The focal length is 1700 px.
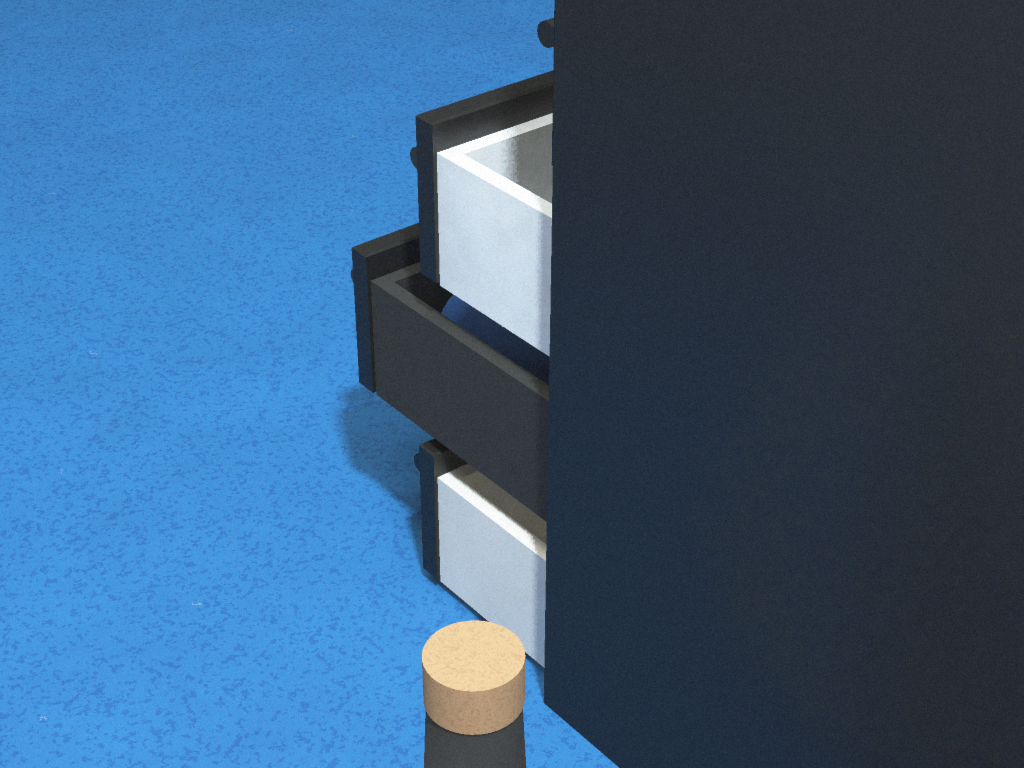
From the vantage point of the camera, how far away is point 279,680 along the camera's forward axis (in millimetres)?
815

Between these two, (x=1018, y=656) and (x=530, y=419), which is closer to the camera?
(x=1018, y=656)

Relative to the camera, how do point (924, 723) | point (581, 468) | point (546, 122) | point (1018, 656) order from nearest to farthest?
point (1018, 656), point (924, 723), point (581, 468), point (546, 122)

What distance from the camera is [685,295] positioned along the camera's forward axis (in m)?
0.613

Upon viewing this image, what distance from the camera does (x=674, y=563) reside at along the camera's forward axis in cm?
67.7

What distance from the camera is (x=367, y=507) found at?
928 mm

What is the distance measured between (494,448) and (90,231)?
1.707 ft

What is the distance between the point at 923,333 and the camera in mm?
528

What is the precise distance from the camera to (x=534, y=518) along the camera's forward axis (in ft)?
2.891

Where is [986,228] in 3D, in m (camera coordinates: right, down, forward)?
(0.138, -0.045, 0.493)

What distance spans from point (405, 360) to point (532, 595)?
12.7 centimetres

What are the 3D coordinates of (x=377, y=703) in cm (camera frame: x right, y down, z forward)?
(-6.3, 15.1, 80.2)

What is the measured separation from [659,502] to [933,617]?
13.5 cm

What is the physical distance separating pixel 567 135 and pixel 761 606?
7.54 inches

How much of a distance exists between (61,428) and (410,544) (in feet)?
0.768

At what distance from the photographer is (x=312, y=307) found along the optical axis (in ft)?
3.625

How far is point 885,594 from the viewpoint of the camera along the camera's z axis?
58.4cm

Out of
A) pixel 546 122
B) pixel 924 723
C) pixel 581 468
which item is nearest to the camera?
pixel 924 723

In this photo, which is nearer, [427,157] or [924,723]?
[924,723]

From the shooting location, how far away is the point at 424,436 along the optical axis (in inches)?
38.75

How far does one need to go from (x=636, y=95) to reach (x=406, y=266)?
25.3 centimetres

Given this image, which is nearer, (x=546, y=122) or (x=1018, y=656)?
(x=1018, y=656)

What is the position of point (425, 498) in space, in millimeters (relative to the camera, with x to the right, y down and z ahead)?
(-43, 57, 844)
